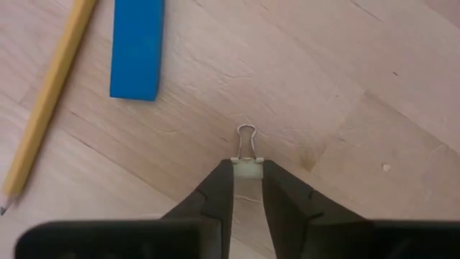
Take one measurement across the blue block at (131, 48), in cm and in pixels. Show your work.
Physical size ≈ 2.1 cm
Opposite edges: (112, 48), (161, 50)
Size in pixels = √((161 − 112)² + (50 − 48)²) = 49 px
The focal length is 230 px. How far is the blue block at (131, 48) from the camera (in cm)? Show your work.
Depth = focal length × physical size / size in pixels = 230 × 2.1 / 49 = 9.9 cm
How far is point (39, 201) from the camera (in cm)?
11.0
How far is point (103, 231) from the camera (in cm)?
3.5
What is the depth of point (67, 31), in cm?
10.2
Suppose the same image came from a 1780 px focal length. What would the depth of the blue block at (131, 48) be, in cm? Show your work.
Depth = focal length × physical size / size in pixels = 1780 × 2.1 / 49 = 76.3 cm
